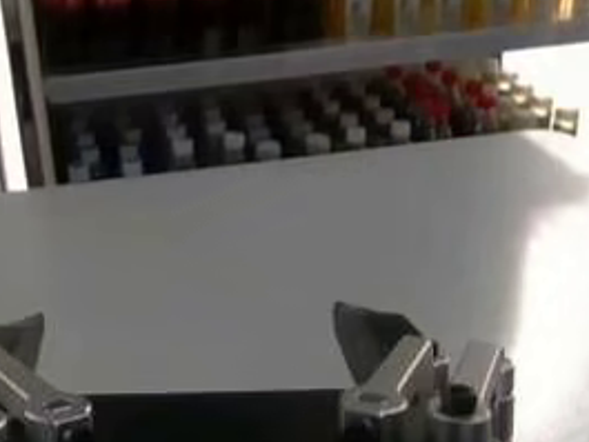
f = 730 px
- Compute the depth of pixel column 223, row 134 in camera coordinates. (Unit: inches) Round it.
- 46 in
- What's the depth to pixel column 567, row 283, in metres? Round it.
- 0.44 m
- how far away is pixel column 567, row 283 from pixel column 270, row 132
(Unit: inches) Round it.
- 35 in
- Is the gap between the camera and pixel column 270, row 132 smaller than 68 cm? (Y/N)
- N
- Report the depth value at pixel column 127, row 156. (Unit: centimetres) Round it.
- 115 cm
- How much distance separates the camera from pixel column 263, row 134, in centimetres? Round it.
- 120 cm
